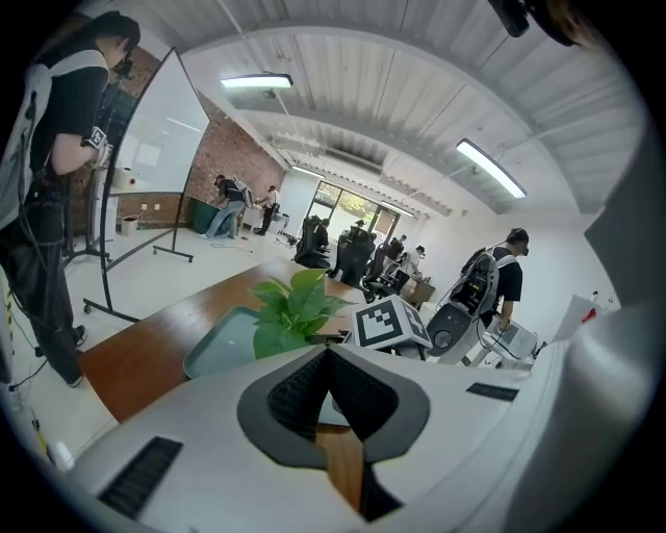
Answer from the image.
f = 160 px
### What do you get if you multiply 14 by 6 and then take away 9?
You get 75, because 14 times 6 is 84 and 84 minus 9 is 75.

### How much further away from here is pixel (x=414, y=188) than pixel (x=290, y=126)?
Something like 0.90 meters.

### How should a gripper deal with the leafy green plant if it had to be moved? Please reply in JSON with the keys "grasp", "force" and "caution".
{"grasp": "hold it low down, by its base or container rather than the leaves", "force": "gentle", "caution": "keep it upright and avoid crushing or tearing the leaves"}

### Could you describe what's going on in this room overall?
Several people in dark tops, some wearing backpacks and headgear, are working around a bright room with a curved ceiling and a brick wall. A whiteboard on a wheeled stand is at the left, and dark office chairs sit near the windows. In the foreground, a gripper is close to a wooden table with a leafy green plant.

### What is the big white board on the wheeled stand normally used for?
It is normally used for writing or drawing with erasable markers so that a group can see.

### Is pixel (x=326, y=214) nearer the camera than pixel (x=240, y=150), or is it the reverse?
Pixel (x=240, y=150) sits closer.

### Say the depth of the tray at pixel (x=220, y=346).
The tray at pixel (x=220, y=346) sits about 0.28 meters away.

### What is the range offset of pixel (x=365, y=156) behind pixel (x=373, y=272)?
0.95 meters behind.

